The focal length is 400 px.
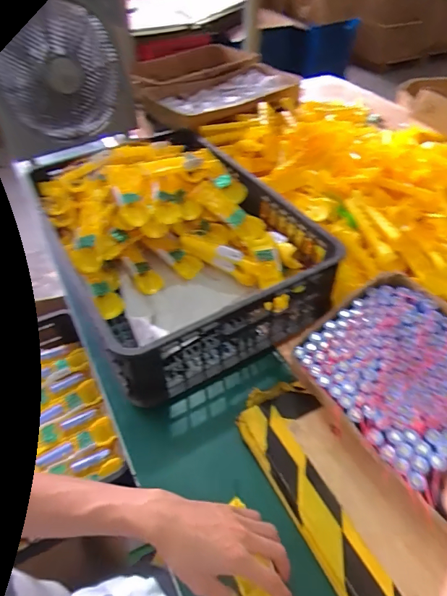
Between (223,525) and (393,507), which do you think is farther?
(393,507)

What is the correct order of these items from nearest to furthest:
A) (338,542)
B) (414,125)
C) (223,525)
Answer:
1. (223,525)
2. (338,542)
3. (414,125)

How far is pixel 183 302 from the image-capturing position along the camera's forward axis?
755 millimetres

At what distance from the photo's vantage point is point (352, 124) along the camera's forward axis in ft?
3.667

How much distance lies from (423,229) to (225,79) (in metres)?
0.754

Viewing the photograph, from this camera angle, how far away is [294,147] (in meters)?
0.973

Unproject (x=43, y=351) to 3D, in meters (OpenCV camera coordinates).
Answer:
(-0.401, 0.118, 0.898)

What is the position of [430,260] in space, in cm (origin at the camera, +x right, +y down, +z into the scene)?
(37.5, -6.8, 73.4)

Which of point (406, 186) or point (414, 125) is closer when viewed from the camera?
point (406, 186)

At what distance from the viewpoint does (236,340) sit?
2.267ft

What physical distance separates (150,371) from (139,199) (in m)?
0.366

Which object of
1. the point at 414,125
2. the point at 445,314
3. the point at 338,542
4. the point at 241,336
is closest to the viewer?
the point at 338,542

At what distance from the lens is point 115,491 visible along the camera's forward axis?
0.455 meters

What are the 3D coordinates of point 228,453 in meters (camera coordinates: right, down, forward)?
(0.008, 0.220, 0.571)

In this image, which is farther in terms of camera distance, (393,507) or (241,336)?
(241,336)

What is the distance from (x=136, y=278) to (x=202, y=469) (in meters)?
0.381

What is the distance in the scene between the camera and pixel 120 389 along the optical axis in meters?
0.636

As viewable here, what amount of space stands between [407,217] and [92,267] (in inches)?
24.62

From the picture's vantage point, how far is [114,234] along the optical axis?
79.6 centimetres

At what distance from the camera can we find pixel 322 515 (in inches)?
19.62

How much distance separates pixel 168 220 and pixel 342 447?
503 mm

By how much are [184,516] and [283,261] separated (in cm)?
49.5

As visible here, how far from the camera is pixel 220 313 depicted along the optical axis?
0.564 meters
